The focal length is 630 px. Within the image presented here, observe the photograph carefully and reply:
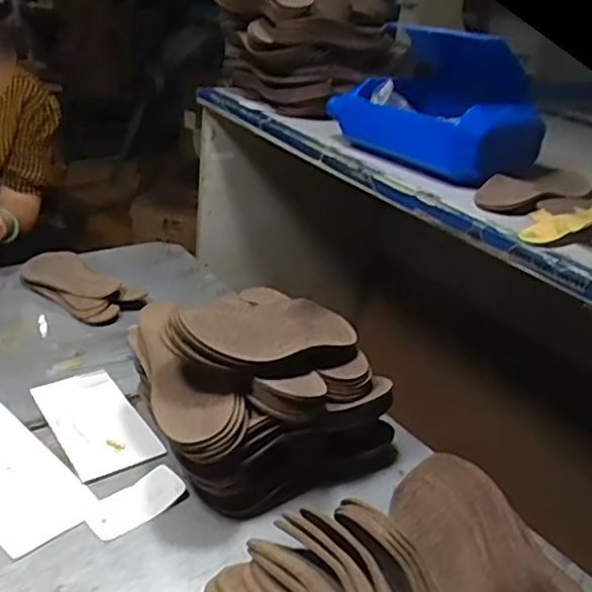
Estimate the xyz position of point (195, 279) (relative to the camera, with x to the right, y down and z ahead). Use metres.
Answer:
(-0.187, -0.031, 1.163)

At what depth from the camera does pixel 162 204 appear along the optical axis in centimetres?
202.4

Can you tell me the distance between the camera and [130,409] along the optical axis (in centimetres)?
80.9

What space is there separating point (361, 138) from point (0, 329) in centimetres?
60.8

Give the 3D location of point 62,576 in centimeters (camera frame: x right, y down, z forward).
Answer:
(-22.0, 26.4, 58.9)

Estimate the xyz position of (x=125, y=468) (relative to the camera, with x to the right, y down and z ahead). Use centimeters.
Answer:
(-19.5, 19.7, 71.7)

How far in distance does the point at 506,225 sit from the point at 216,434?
37.2 centimetres

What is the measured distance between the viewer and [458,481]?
647mm

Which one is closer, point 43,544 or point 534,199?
point 43,544

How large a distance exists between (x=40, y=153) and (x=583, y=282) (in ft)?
3.426

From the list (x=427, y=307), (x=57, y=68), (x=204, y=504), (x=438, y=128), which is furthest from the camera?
(x=57, y=68)

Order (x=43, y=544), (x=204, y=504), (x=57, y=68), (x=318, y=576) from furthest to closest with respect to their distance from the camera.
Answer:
(x=57, y=68), (x=204, y=504), (x=43, y=544), (x=318, y=576)

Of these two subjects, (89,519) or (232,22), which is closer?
(89,519)

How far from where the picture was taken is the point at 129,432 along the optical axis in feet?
2.516

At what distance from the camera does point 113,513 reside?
2.176 ft

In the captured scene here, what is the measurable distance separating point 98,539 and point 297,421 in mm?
233

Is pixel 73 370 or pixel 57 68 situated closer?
pixel 73 370

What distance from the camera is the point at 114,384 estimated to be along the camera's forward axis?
851 mm

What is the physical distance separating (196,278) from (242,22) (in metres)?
0.448

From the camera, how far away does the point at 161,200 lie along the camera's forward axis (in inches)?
79.77

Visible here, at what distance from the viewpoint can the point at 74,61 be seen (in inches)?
95.47

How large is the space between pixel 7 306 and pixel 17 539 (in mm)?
486

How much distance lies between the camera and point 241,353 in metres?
0.662
